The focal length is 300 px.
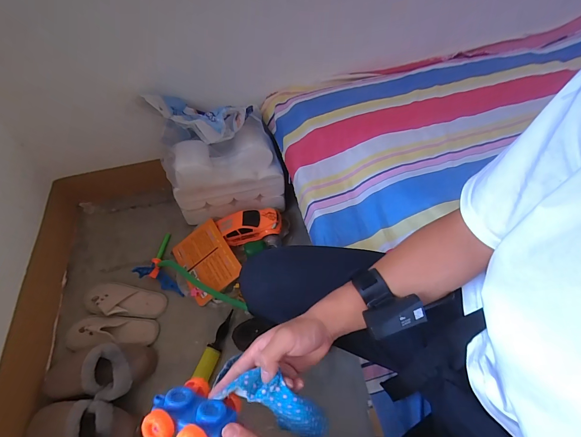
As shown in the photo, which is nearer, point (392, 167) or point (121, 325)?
point (392, 167)

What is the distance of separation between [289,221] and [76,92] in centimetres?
77.2

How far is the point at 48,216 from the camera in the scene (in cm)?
103.8

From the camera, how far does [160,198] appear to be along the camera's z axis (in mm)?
1175

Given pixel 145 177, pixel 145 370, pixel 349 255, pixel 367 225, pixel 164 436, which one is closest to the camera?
pixel 164 436

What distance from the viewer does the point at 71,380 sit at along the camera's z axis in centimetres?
78.6

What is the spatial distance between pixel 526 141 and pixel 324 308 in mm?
287

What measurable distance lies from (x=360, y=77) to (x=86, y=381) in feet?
3.97

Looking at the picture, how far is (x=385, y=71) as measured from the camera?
41.28 inches

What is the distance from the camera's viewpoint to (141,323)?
35.54 inches

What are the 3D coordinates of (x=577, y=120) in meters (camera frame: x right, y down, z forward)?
(0.232, -0.079, 0.241)

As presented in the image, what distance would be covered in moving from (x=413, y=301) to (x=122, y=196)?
1.17 m

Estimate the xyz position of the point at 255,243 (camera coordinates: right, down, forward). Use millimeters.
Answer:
(-115, 82, 972)

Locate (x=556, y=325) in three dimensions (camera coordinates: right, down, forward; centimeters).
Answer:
(24.5, 9.8, 27.4)

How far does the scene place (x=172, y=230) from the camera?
43.59 inches

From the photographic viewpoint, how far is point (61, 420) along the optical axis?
706 millimetres

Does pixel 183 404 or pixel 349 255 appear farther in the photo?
pixel 349 255

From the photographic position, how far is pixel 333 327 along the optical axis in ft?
1.26

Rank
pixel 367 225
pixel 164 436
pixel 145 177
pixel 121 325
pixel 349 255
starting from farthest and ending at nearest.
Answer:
1. pixel 145 177
2. pixel 121 325
3. pixel 367 225
4. pixel 349 255
5. pixel 164 436

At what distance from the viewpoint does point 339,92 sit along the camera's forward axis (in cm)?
94.4

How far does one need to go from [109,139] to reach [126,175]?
0.506 ft

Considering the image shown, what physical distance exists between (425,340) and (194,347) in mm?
678

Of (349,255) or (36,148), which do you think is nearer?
(349,255)
